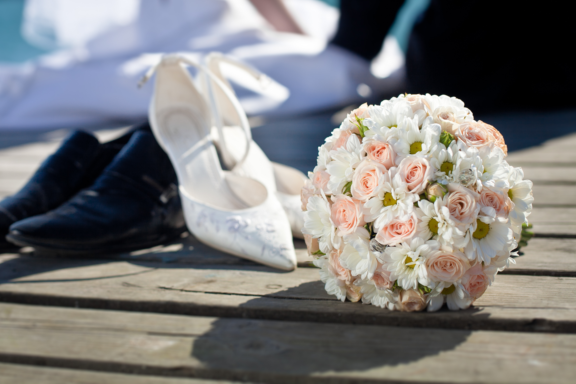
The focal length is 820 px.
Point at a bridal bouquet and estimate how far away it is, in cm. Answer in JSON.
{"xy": [413, 205], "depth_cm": 67.2}
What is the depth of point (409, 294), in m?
0.692
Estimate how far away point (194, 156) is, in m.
0.957
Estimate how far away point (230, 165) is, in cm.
97.7
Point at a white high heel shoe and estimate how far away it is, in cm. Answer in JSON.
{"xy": [205, 179], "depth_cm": 93.8}
